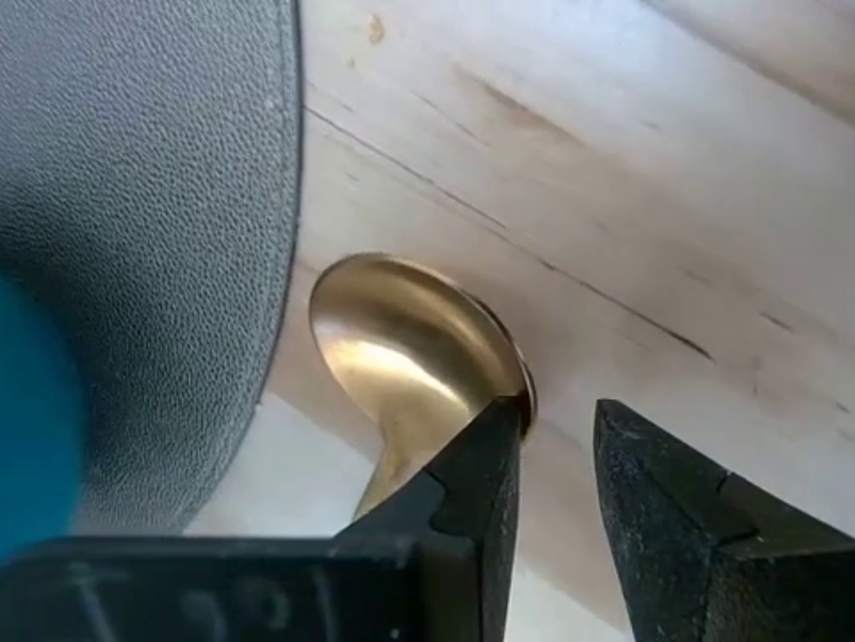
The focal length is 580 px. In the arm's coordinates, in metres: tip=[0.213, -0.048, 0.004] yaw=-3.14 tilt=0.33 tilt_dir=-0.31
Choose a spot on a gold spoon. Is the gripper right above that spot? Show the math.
Gold spoon: at (410, 364)
Where the gripper would land: (575, 394)
Offset right in the image ≈ -0.035 m
Offset up in the image ≈ 0.005 m
Image right, in the arm's axes = (cos(yaw), sin(yaw)) = (cos(-3.14), sin(-3.14)) = (-1.000, -0.002)
Image up, in the arm's axes = (-sin(yaw), cos(yaw)) = (0.002, -1.000)
Move = offset right * image right + offset up * image up = -0.035 * (-1.000, -0.002) + 0.005 * (0.002, -1.000) = (0.035, -0.005) m
Target = tip + move = (0.213, -0.048) + (0.035, -0.005) = (0.248, -0.053) m
Distance to move = sqrt(0.035^2 + (-0.005)^2) = 0.035 m
Lined up (within 0.02 m)? 0.035 >= 0.02, so no
